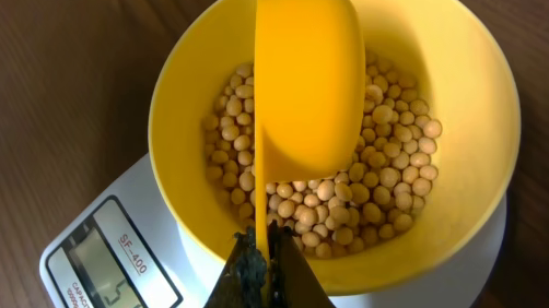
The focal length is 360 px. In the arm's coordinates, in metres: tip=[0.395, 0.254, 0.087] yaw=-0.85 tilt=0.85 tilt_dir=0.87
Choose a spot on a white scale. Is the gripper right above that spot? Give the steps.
White scale: at (128, 273)
Spot straight below the gripper: (286, 278)
Offset right in the picture ~ -0.077 m
Offset up in the picture ~ 0.001 m
Picture right, in the arm's axes = (cos(yaw), sin(yaw)) = (cos(-0.85), sin(-0.85)) = (0.660, -0.751)
Picture up, in the arm's axes = (-sin(yaw), cos(yaw)) = (0.751, 0.660)
Move = offset right * picture right + offset up * picture up = -0.077 * (0.660, -0.751) + 0.001 * (0.751, 0.660) = (-0.050, 0.058) m
Goal = tip + move = (0.395, 0.254) + (-0.050, 0.058) = (0.345, 0.312) m
Distance to move = sqrt((-0.050)**2 + 0.058**2) = 0.077 m
Lined up (within 0.02 m)? 0.077 >= 0.02, so no
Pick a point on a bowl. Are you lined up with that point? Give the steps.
Bowl: at (424, 31)
Spot straight below the gripper: (286, 278)
Offset right in the picture ~ 0.061 m
Offset up in the picture ~ 0.083 m
Picture right, in the arm's axes = (cos(yaw), sin(yaw)) = (cos(-0.85), sin(-0.85)) = (0.660, -0.751)
Picture up, in the arm's axes = (-sin(yaw), cos(yaw)) = (0.751, 0.660)
Move = offset right * picture right + offset up * picture up = 0.061 * (0.660, -0.751) + 0.083 * (0.751, 0.660) = (0.103, 0.009) m
Goal = tip + move = (0.395, 0.254) + (0.103, 0.009) = (0.498, 0.263) m
Distance to move = sqrt(0.103**2 + 0.009**2) = 0.103 m
Lined up (within 0.02 m)? 0.103 >= 0.02, so no
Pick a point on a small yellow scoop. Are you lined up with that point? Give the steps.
Small yellow scoop: at (310, 47)
Spot straight below the gripper: (286, 278)
Offset right in the picture ~ 0.018 m
Offset up in the picture ~ 0.051 m
Picture right, in the arm's axes = (cos(yaw), sin(yaw)) = (cos(-0.85), sin(-0.85)) = (0.660, -0.751)
Picture up, in the arm's axes = (-sin(yaw), cos(yaw)) = (0.751, 0.660)
Move = offset right * picture right + offset up * picture up = 0.018 * (0.660, -0.751) + 0.051 * (0.751, 0.660) = (0.050, 0.020) m
Goal = tip + move = (0.395, 0.254) + (0.050, 0.020) = (0.445, 0.274) m
Distance to move = sqrt(0.050**2 + 0.020**2) = 0.054 m
Lined up (within 0.02 m)? 0.054 >= 0.02, so no
